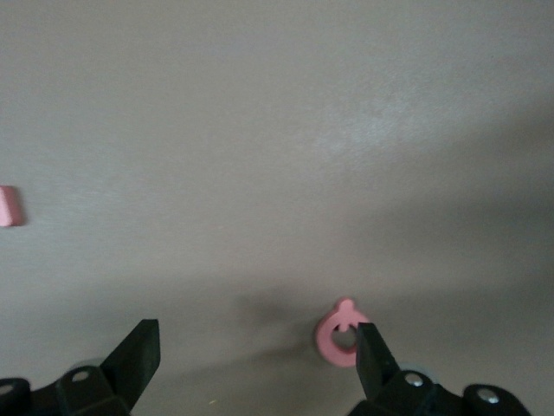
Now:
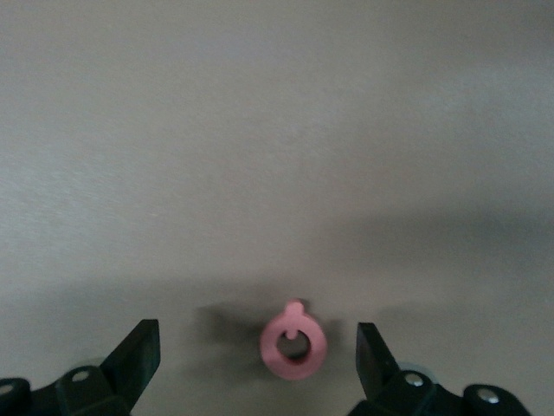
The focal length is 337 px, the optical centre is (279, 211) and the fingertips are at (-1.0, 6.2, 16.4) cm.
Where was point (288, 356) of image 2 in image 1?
[342, 346]
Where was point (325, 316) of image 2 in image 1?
[371, 311]
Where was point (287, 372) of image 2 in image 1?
[341, 360]
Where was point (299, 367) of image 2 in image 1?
[351, 356]
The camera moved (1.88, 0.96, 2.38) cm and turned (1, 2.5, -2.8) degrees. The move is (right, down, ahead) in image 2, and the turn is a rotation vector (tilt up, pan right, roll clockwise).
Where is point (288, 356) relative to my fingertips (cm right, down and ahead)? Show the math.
Match in image 1: (342, 346)
Lens distortion: small
With the camera's turn undone = (342, 346) rotated by (-1, -2.5, 2.8) degrees = (321, 355)
Disparity in x = 321 − 288 = 33 px
Pixels from centre = 321 − 279 = 42 px
Depth = (focal length × move right − pixels from centre × move ahead) / disparity = (337 × 1.88 − 42 × 2.38) / 33 = (633.56 − 99.96) / 33 = 533.6 / 33 = 16.2 cm
Right of the camera = (x − centre x) × depth / focal length = (288 − 279) × 16.2 / 337 = 0.4 cm
Down from the camera = (y − centre y) × depth / focal length = (356 − 211) × 16.2 / 337 = 7.0 cm
From the fingertips = (right, down, depth) − fingertips = (0.4, 7.0, 16.2) − (-1.0, 6.2, 16.4) = (1.4, 0.8, -0.2) cm
Between the fingers? yes
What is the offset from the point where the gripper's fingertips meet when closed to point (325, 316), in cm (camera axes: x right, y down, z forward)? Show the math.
Match in image 1: (371, 311)
Lens distortion: small
With the camera's turn undone = (371, 311) rotated by (-1, -2.5, 2.8) degrees = (351, 320)
Disparity in x = 351 − 325 = 26 px
Pixels from centre = 351 − 279 = 72 px
Depth = (focal length × move right − pixels from centre × move ahead) / disparity = (337 × 1.88 − 72 × 2.38) / 26 = (633.56 − 171.36) / 26 = 462.2 / 26 = 17.8 cm
Right of the camera = (x − centre x) × depth / focal length = (325 − 279) × 17.8 / 337 = 2.4 cm
Down from the camera = (y − centre y) × depth / focal length = (316 − 211) × 17.8 / 337 = 5.5 cm
From the fingertips = (right, down, depth) − fingertips = (2.4, 5.5, 17.8) − (-1.0, 6.2, 16.4) = (3.4, -0.7, 1.4) cm
Between the fingers? maybe
